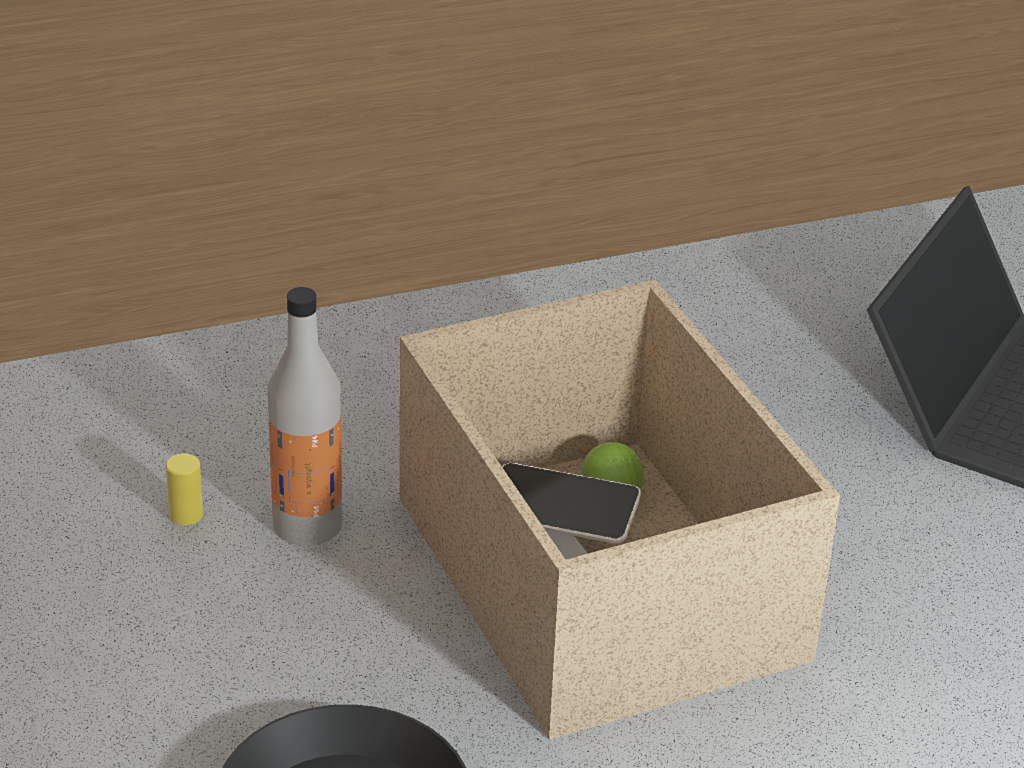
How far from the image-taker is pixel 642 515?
2.539 meters

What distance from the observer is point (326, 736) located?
7.309 feet

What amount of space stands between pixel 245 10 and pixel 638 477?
259.4cm

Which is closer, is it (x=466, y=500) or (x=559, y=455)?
(x=466, y=500)

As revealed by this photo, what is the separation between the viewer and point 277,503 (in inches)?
97.13

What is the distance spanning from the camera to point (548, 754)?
224.7cm

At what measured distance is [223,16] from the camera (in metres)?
4.826

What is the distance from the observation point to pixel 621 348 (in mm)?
2546

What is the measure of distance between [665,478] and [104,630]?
647 millimetres

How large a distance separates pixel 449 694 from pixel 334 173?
7.106 feet

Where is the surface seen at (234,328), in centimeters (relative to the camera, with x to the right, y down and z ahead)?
(-33.8, -6.8, 280.4)

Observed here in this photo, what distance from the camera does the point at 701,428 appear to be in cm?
246.9

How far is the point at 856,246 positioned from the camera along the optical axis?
2.996 meters

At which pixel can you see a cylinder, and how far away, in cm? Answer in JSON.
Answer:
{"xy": [184, 489], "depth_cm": 247.4}

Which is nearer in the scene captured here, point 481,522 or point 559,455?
point 481,522

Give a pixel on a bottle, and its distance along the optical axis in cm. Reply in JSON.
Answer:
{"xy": [305, 432], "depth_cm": 239.2}

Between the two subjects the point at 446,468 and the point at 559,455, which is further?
the point at 559,455

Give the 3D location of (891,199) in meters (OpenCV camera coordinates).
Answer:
(0.713, -0.346, 4.328)

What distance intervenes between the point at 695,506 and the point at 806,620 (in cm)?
25.0
